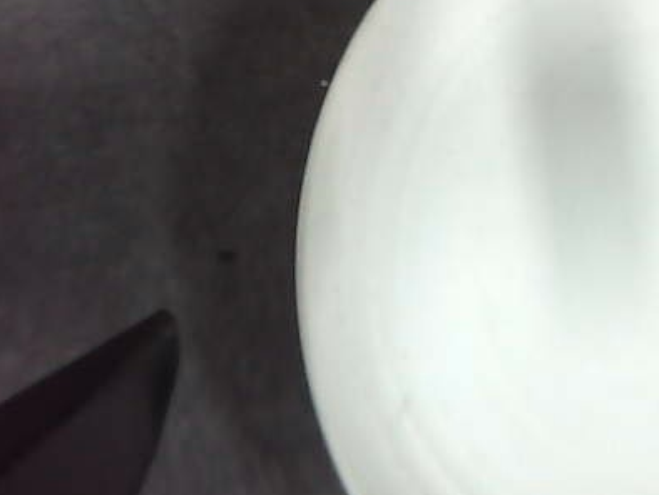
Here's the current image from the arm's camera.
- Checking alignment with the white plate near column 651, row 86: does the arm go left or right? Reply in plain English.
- Right, no doubt.
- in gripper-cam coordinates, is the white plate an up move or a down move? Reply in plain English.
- Camera frame says up.
